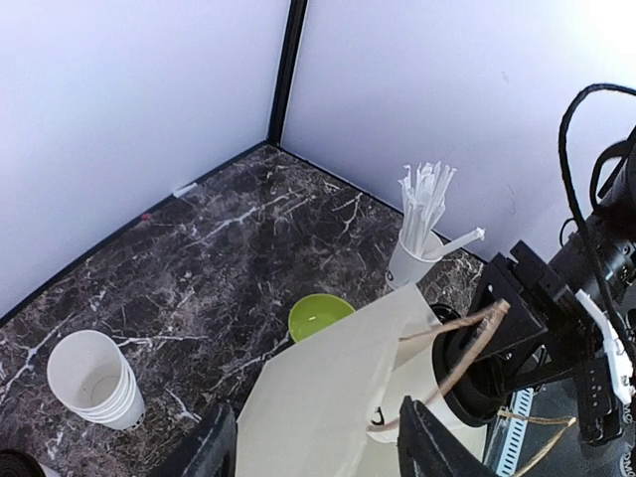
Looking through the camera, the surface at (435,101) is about sixty-eight centimetres away.
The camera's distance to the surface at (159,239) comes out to sixty-one centimetres.
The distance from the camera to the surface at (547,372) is twenty-one centimetres.
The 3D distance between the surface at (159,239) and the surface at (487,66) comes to seventy-four centimetres.
